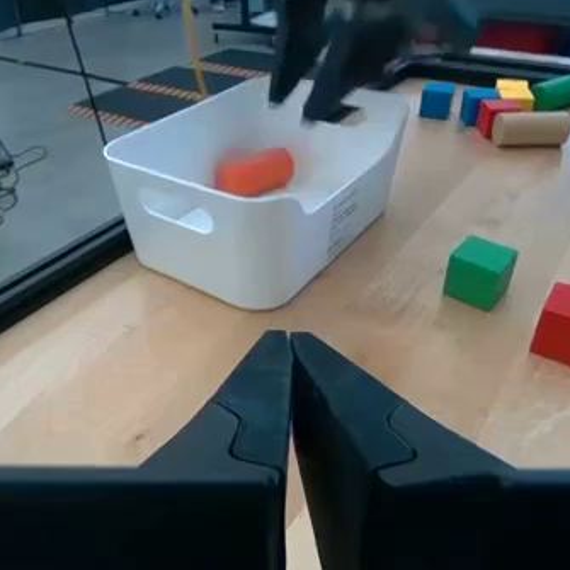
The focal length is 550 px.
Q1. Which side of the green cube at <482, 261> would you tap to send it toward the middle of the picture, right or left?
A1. right

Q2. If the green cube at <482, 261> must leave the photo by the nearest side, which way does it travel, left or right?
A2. right

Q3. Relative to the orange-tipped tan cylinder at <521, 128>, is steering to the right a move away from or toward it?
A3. toward

